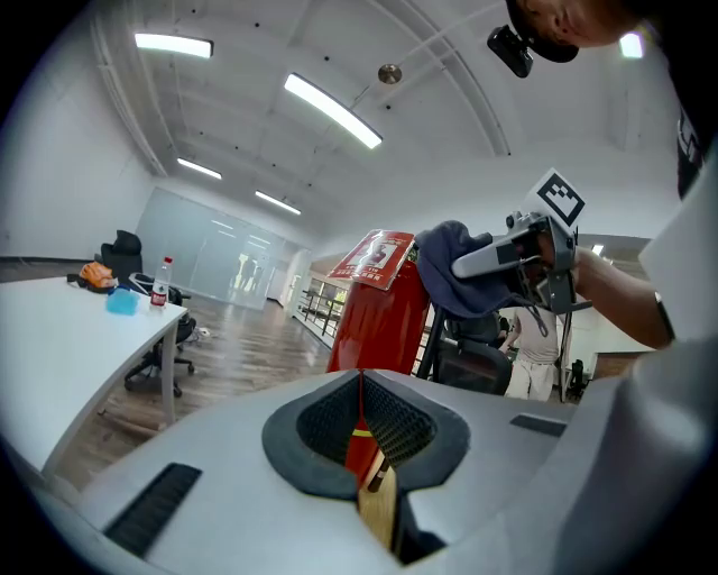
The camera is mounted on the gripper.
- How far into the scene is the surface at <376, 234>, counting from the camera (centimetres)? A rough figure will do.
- That's 28 centimetres.
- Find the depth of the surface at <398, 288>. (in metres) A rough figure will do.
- Roughly 0.22 metres from the viewpoint.
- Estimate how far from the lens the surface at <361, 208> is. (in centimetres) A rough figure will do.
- The depth is 405 centimetres.
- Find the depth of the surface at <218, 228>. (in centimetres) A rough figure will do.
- Looks like 380 centimetres.
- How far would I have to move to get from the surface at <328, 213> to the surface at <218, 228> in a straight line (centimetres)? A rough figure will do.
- About 334 centimetres.
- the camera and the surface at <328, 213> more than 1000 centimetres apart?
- no
